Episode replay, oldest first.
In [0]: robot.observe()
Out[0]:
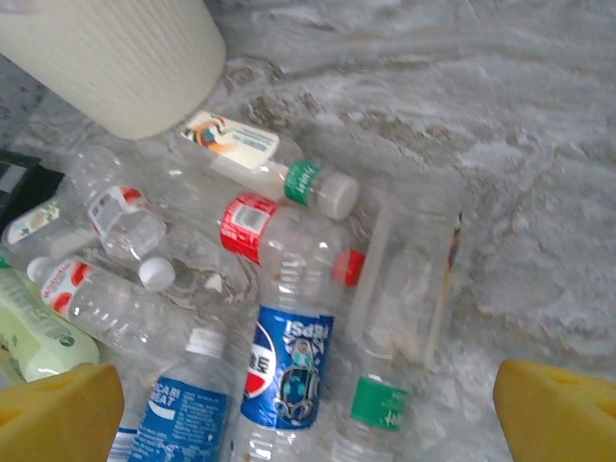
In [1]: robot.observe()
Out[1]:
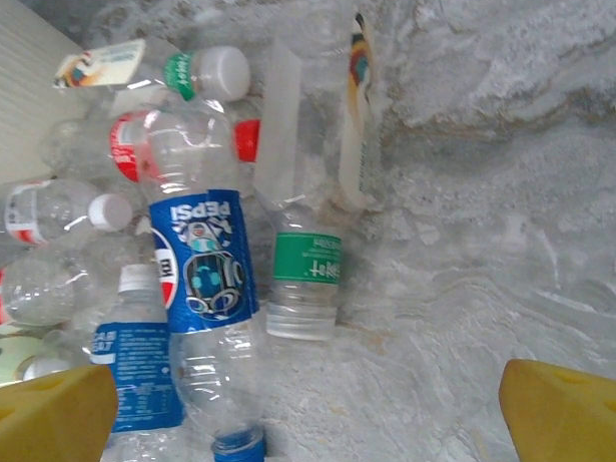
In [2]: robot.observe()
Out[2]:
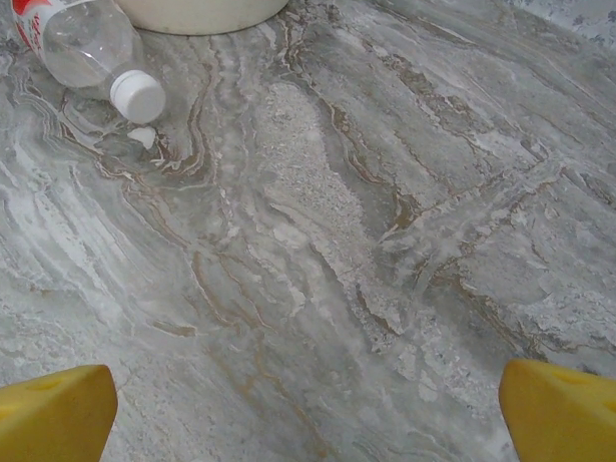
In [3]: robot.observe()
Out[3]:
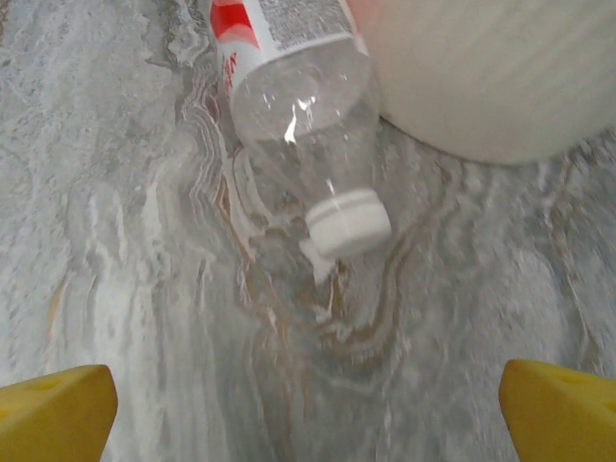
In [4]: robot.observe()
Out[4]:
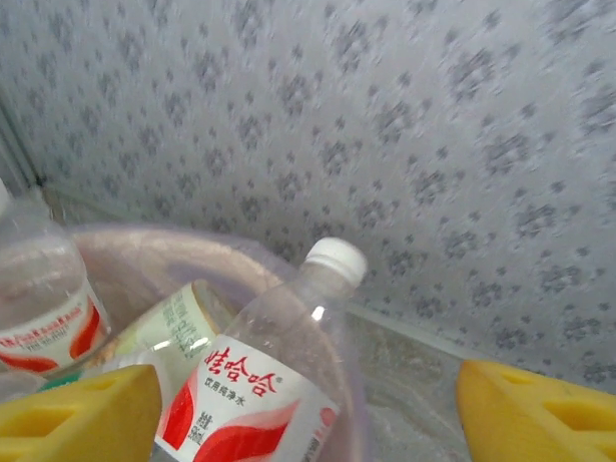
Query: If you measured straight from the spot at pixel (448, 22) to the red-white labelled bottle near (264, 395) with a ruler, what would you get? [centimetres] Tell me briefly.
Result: About 33.8cm apart.
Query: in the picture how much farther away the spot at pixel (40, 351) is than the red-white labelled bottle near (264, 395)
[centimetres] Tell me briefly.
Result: Approximately 6.0cm.
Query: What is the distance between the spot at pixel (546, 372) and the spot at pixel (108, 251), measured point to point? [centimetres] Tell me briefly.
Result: 58.5cm
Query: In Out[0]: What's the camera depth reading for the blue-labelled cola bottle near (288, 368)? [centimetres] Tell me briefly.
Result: Looks like 25.9cm.
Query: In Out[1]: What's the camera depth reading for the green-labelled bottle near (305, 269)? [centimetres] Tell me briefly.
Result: Around 21.4cm.
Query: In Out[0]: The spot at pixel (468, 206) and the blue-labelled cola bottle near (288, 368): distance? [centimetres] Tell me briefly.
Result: The distance is about 20.7cm.
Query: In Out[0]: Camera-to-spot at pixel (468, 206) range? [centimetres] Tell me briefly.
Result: Approximately 34.2cm.
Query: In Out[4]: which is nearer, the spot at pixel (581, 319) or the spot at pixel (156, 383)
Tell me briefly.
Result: The spot at pixel (156, 383) is closer to the camera.
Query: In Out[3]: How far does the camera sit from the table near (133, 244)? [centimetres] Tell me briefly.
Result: 16.8cm or so.
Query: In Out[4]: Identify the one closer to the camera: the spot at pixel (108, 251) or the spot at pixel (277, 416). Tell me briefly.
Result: I'd say the spot at pixel (277, 416).
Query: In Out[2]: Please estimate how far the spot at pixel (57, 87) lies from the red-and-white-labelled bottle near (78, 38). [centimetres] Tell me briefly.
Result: Just about 6.1cm.
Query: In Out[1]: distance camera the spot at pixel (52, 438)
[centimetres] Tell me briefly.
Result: 7.2cm from the camera.
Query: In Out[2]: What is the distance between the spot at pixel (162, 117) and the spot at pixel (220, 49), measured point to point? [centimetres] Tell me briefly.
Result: It's about 9.5cm.
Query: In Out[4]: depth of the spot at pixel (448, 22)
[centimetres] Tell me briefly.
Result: I'd estimate 33.9cm.
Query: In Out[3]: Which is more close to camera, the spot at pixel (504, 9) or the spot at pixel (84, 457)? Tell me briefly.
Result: The spot at pixel (84, 457) is closest.
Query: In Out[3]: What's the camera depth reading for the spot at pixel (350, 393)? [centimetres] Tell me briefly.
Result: 16.8cm or so.
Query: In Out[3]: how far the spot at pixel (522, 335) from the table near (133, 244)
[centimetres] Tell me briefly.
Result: That's roughly 19.3cm.
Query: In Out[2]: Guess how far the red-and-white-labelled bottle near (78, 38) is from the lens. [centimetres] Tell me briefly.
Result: Depth: 25.6cm.
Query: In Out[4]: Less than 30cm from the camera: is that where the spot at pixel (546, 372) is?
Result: No
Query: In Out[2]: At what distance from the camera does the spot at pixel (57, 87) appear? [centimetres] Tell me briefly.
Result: Approximately 29.8cm.
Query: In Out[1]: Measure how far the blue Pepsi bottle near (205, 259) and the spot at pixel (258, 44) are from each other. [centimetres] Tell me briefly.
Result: That's roughly 21.8cm.
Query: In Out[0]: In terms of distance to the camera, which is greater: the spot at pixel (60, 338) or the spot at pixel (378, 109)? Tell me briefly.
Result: My answer is the spot at pixel (378, 109).
